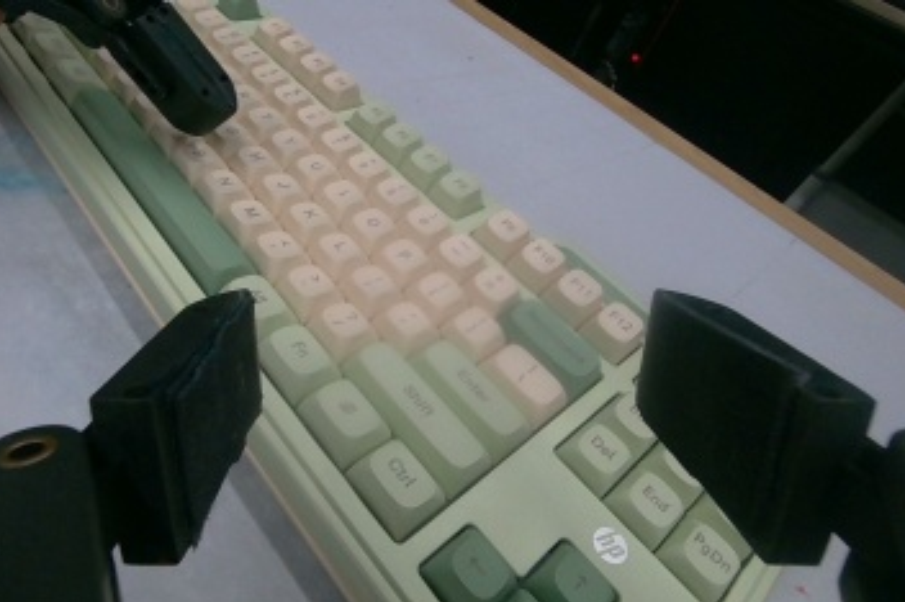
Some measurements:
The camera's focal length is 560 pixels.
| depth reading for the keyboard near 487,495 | 15.5cm |
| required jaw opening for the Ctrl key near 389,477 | 2.1cm |
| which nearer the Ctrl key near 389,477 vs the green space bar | the Ctrl key |
